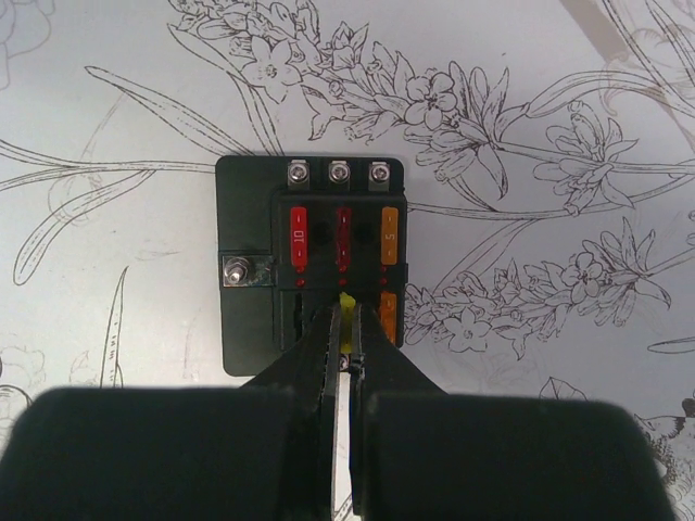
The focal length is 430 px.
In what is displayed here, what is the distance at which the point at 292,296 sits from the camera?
15.4 cm

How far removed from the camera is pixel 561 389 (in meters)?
0.192

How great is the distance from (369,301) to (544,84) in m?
0.112

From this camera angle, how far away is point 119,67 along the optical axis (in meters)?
0.150

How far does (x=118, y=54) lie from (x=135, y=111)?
20 millimetres

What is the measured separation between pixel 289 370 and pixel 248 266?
79 millimetres

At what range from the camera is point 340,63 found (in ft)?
0.521

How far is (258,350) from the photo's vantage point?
0.164 m

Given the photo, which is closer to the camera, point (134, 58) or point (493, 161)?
point (134, 58)

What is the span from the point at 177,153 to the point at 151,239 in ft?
0.110

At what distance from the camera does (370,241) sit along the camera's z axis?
0.153 metres

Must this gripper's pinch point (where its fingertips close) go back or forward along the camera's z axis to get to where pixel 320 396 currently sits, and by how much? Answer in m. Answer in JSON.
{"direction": "back", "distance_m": 0.076}

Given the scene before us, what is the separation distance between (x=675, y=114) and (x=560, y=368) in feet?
0.390

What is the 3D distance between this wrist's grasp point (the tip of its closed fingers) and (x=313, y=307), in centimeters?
1.0

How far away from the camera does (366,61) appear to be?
0.524ft

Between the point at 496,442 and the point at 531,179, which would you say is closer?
the point at 496,442

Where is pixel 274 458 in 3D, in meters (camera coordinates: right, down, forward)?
(-0.006, 0.015, 0.032)

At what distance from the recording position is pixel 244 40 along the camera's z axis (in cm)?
15.4

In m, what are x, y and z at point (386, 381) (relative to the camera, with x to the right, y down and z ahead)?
(0.007, 0.023, 0.082)

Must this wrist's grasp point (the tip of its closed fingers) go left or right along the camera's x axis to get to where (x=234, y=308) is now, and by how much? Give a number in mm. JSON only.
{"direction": "left", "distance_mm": 39}

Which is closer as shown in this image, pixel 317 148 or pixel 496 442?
pixel 496 442

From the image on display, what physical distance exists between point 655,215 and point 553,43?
8.6 centimetres

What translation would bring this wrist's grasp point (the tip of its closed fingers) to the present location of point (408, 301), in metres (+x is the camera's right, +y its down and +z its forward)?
(0.030, -0.002, 0.028)

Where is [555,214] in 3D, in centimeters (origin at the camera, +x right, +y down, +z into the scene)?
(8.6, -2.1, 17.9)

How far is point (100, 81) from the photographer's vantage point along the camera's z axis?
15.0 centimetres
